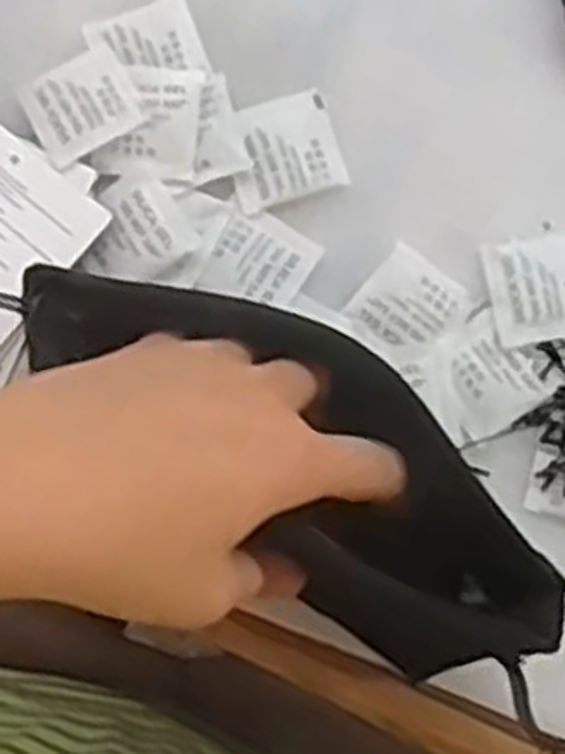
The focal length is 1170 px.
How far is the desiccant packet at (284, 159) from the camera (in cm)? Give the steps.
Edge pixels: (233, 185), (342, 152)
Physical span ≈ 4.2 cm
Span in the image = √((342 − 233)² + (185 − 152)²) = 114 px
Depth = focal length × physical span / span in the image = 1170 × 4.2 / 114 = 43.1 cm
